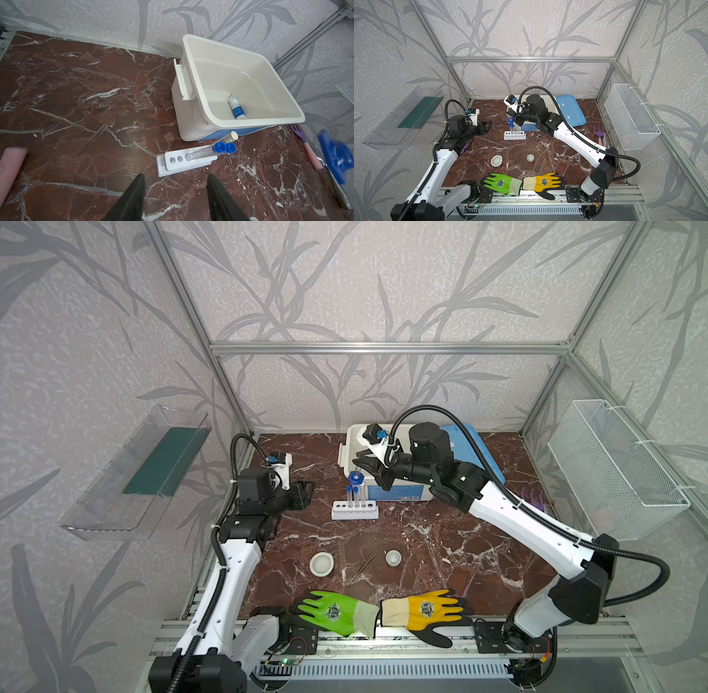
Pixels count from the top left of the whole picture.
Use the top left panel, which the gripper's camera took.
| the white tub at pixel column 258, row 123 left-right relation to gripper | right |
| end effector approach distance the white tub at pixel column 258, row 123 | 0.149 m |
